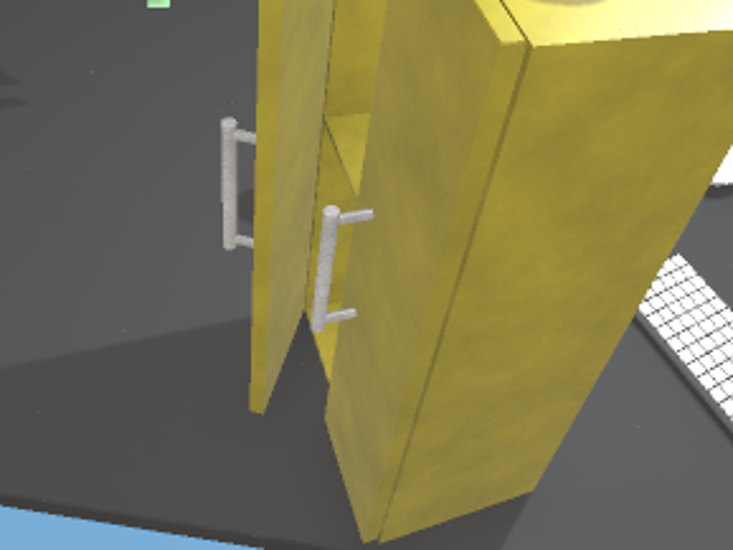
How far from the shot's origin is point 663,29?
0.389 metres

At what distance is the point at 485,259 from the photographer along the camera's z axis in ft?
1.634

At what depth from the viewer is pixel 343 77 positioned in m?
0.716

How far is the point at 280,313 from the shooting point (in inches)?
32.59

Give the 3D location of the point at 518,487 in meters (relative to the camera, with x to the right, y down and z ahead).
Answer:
(0.153, 0.211, 0.856)

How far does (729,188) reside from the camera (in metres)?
1.186

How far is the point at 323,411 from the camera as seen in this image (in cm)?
91.5

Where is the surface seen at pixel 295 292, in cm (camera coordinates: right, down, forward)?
(-6.9, 1.6, 88.7)

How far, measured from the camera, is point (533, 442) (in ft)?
2.523

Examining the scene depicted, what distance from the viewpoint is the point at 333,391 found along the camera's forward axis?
2.761ft

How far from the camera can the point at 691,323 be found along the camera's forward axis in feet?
3.304

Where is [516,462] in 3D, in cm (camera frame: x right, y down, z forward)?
(14.0, 17.3, 79.5)
